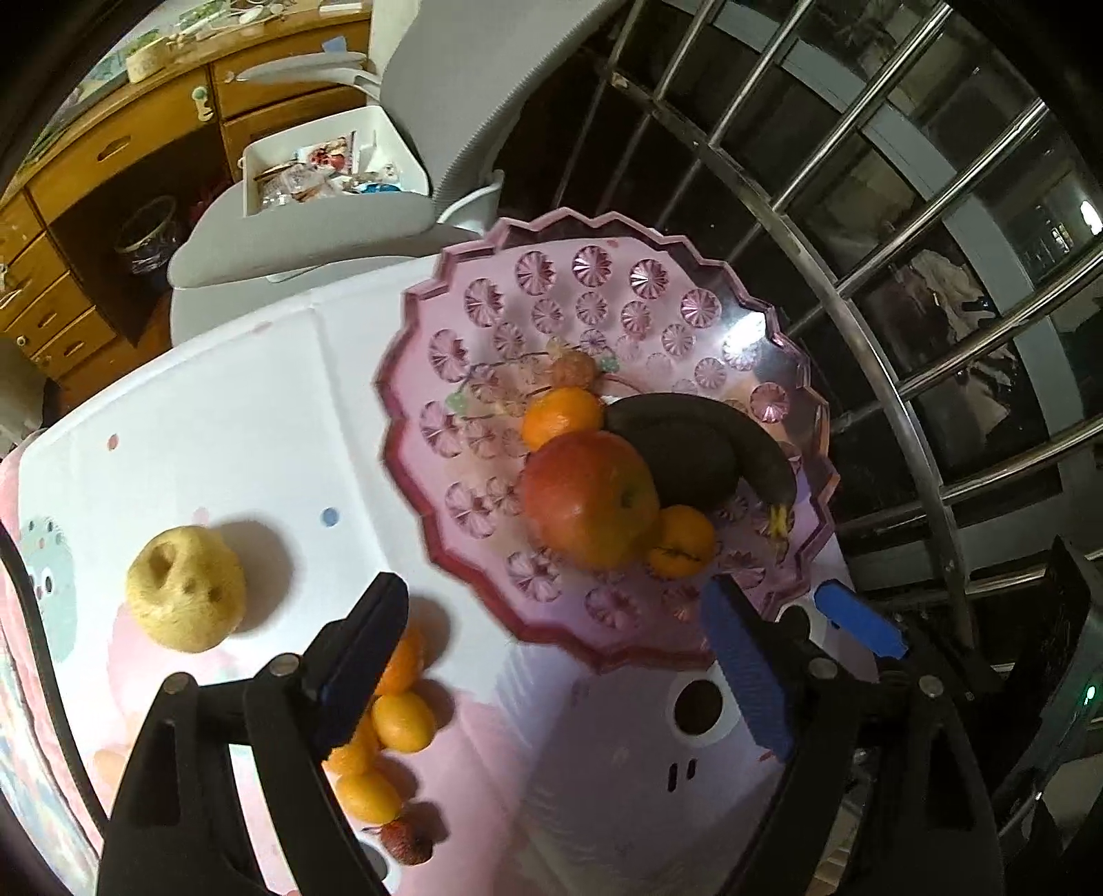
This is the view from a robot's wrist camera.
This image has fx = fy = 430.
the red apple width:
6.3 centimetres
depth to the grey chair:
25.3 centimetres
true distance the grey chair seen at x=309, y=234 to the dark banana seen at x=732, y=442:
34.2 centimetres
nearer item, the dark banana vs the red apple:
the red apple
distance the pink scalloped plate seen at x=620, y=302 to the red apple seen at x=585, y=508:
17.3 centimetres
